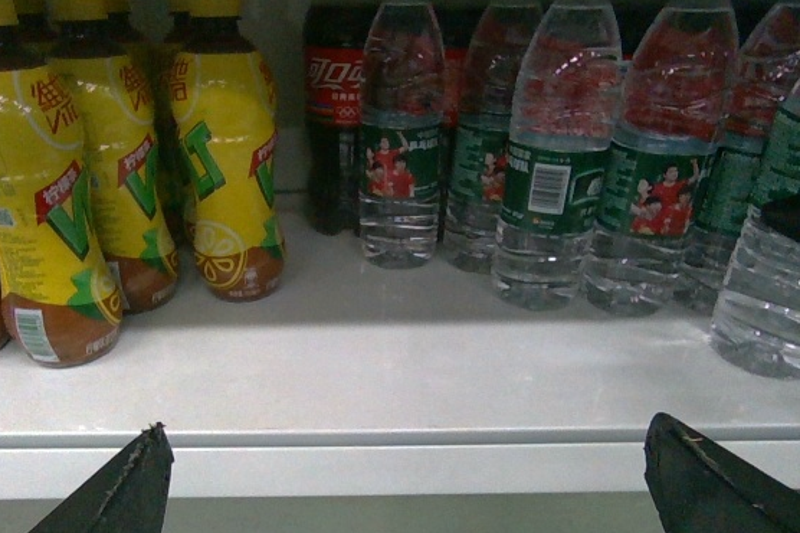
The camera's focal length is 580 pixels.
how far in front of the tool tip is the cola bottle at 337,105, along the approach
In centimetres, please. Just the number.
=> 41.0
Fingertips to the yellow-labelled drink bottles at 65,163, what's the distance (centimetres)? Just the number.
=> 27.6
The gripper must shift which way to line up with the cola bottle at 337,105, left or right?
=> left
